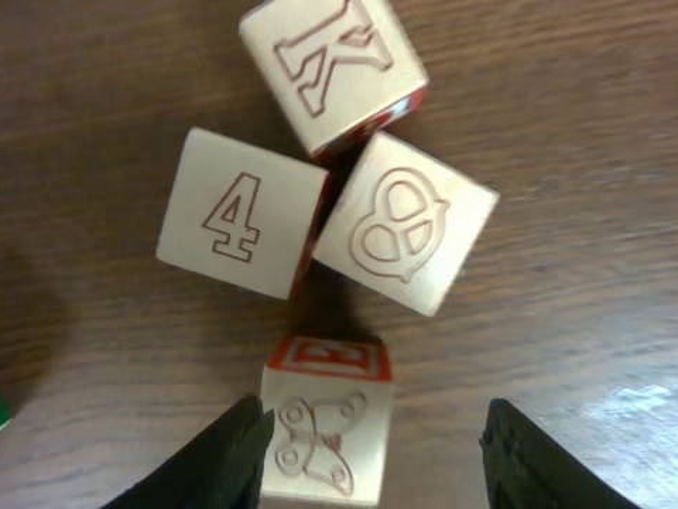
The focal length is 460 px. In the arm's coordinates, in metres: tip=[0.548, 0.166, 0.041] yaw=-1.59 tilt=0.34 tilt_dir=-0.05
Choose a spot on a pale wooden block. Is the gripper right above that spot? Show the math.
Pale wooden block: at (246, 197)
Where the gripper would land: (372, 401)
Offset right in the picture ≈ -0.028 m
Offset up in the picture ≈ 0.045 m
Picture right, in the arm's axes = (cos(yaw), sin(yaw)) = (cos(-1.59), sin(-1.59)) = (-0.019, -1.000)
Picture up, in the arm's axes = (-sin(yaw), cos(yaw)) = (1.000, -0.019)
Move = offset right · picture right + offset up · picture up = -0.028 · (-0.019, -1.000) + 0.045 · (1.000, -0.019) = (0.046, 0.027) m
Goal = tip + move = (0.548, 0.166) + (0.046, 0.027) = (0.594, 0.193) m
Length of the move = √(0.046² + 0.027²) = 0.053 m
Lined up (within 0.02 m)? 0.053 ≥ 0.02, so no
